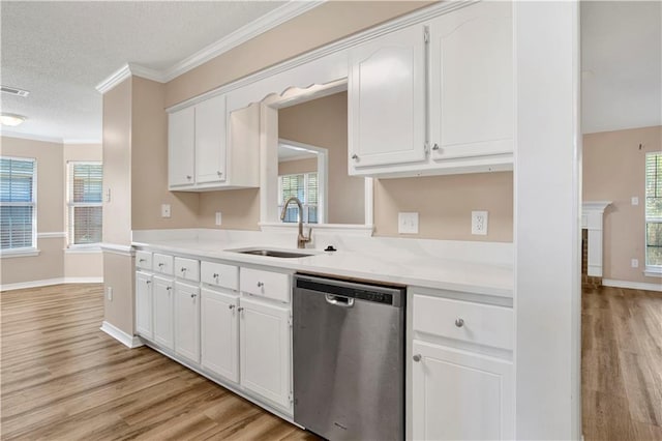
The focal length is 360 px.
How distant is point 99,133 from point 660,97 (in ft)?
25.4

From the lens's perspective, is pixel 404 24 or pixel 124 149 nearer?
pixel 404 24

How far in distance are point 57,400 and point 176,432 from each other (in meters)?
0.98

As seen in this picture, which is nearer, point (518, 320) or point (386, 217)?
point (518, 320)

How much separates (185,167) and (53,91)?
1.92 meters

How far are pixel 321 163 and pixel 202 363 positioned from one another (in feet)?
6.30

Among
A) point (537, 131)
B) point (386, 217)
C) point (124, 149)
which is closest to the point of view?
point (537, 131)

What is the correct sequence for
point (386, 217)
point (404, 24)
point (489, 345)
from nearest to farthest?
point (489, 345) < point (404, 24) < point (386, 217)

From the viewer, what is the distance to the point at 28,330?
11.8ft

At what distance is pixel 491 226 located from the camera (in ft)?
5.95

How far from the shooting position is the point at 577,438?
1.10m

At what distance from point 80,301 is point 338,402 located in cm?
460

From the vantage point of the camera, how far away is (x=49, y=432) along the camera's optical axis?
1949 mm

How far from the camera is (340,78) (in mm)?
2102

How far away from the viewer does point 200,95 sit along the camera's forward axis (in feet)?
10.0

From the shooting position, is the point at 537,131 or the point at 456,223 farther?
the point at 456,223

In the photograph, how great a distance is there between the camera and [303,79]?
229 centimetres

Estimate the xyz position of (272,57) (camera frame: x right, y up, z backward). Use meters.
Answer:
(-0.40, 1.11, -2.44)

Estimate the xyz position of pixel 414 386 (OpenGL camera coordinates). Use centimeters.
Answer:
(34, -67, -144)

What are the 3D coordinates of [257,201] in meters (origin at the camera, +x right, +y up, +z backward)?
(-0.64, 0.16, -3.08)

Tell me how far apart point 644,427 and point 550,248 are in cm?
182

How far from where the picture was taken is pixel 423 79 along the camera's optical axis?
1745 millimetres

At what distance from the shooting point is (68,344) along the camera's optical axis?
10.6ft
